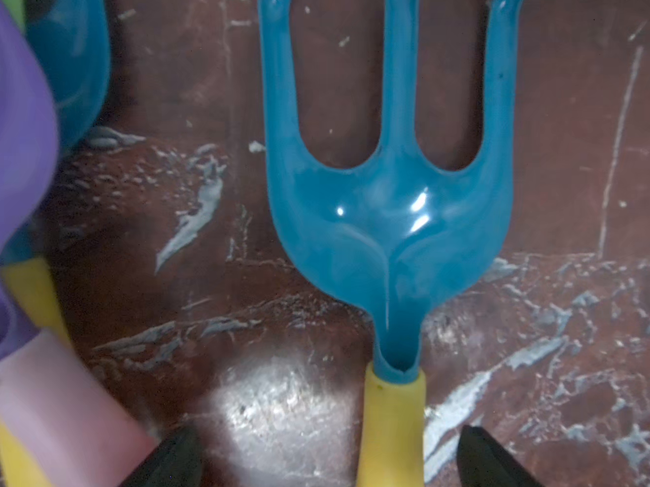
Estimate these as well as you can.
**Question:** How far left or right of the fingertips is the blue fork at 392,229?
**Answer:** Right: 1.7cm.

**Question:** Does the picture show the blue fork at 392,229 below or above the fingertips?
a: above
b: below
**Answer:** a

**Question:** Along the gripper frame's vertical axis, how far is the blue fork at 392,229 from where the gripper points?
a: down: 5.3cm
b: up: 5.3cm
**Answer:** b

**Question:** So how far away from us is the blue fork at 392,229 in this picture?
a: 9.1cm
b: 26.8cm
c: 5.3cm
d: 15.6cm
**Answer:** a

